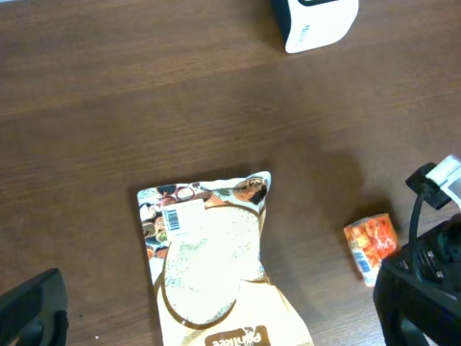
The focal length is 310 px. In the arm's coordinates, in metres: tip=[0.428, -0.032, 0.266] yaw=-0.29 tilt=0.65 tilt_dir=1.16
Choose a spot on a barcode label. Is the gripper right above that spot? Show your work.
Barcode label: pixel (171, 216)
Spot straight below the gripper: (200, 247)
Gap right in the picture ≈ -0.033 m
Gap up in the picture ≈ 0.035 m
Picture right, in the arm's axes = (cos(yaw), sin(yaw)) = (cos(-0.29), sin(-0.29)) = (0.958, -0.286)
Picture up, in the arm's axes = (-sin(yaw), cos(yaw)) = (0.286, 0.958)
Move = gap right × picture right + gap up × picture up = -0.033 × (0.958, -0.286) + 0.035 × (0.286, 0.958) = (-0.022, 0.043) m
Target = tip + move = (0.428, -0.032) + (-0.022, 0.043) = (0.406, 0.011) m
Length of the move = √((-0.022)² + 0.043²) = 0.048 m
Lined up (within 0.02 m)? 0.048 ≥ 0.02, so no
